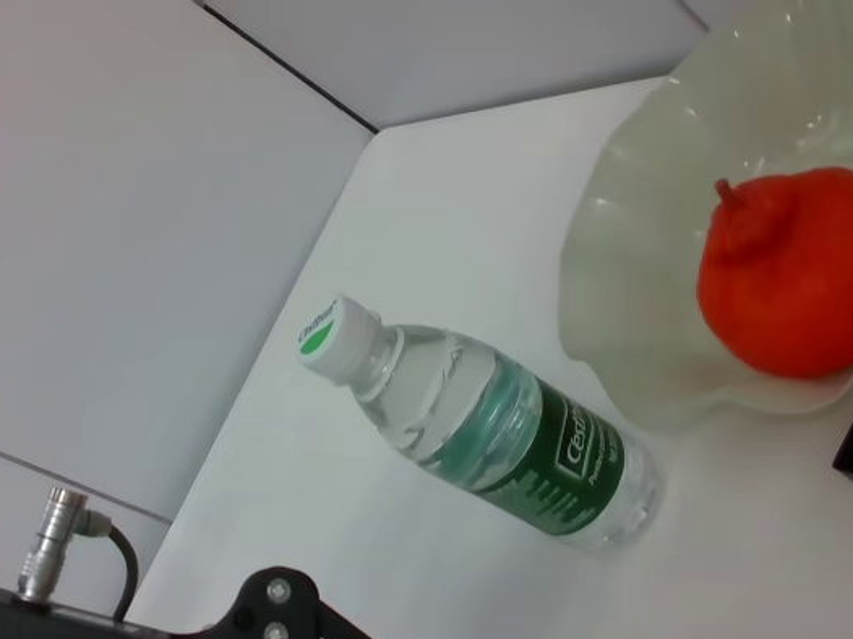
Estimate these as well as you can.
Width of the bottle greater than 8 cm?
A: Yes B: No

B

Estimate the camera's range to the bottle.
A: 39.0 cm B: 27.5 cm

A

